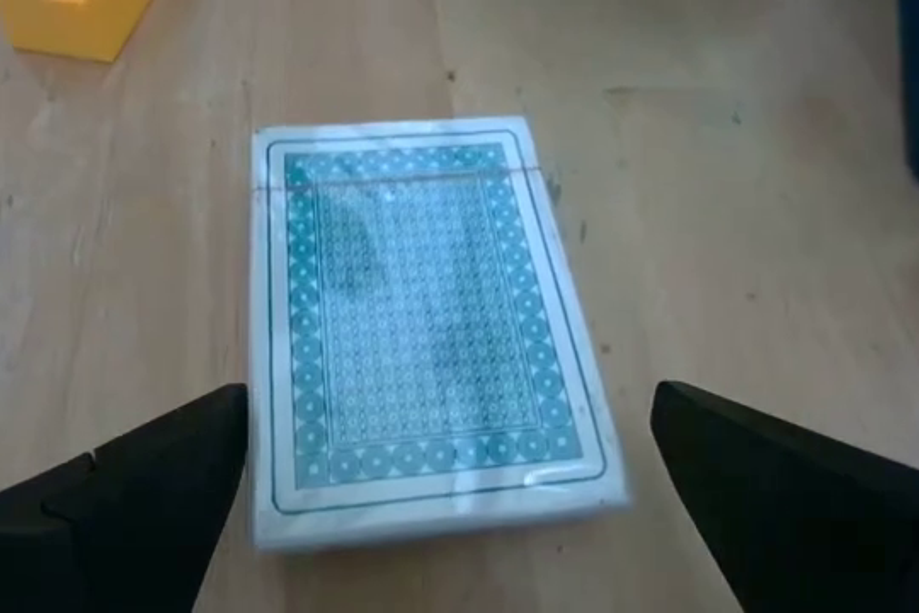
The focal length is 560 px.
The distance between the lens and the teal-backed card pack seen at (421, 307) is 11.0 centimeters.
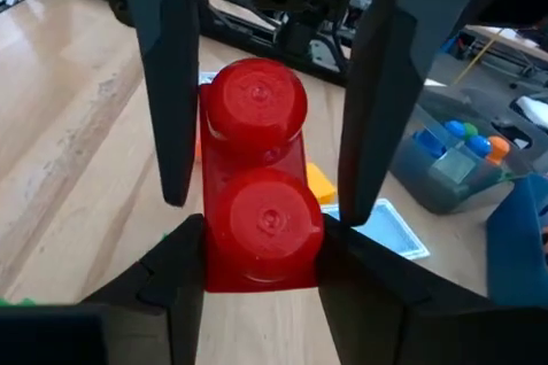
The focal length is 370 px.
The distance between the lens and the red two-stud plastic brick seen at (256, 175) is 8.9 centimeters.
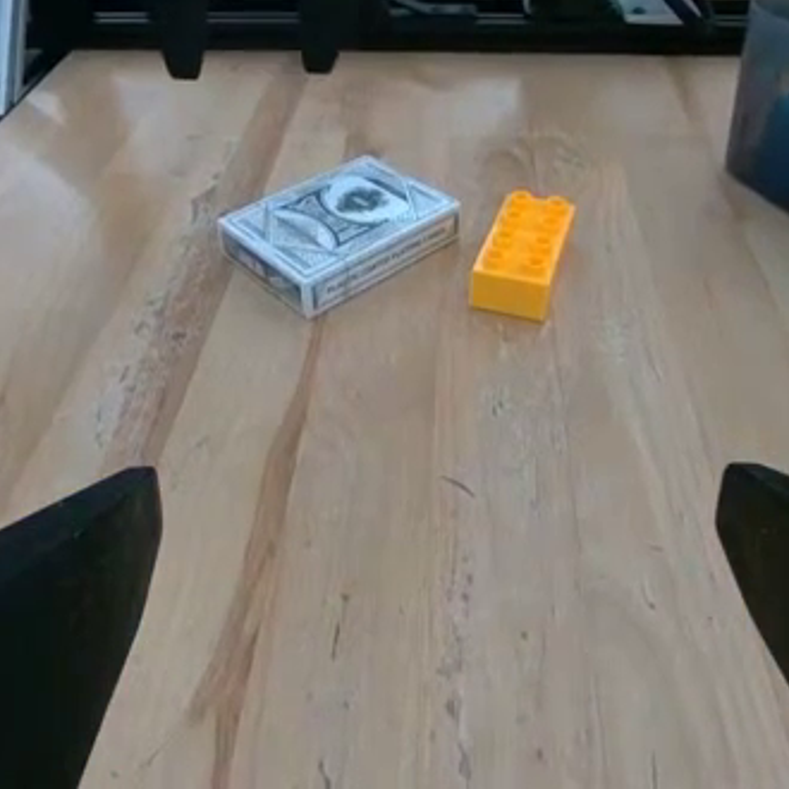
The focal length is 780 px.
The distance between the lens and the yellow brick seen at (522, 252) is 32.2 centimeters.
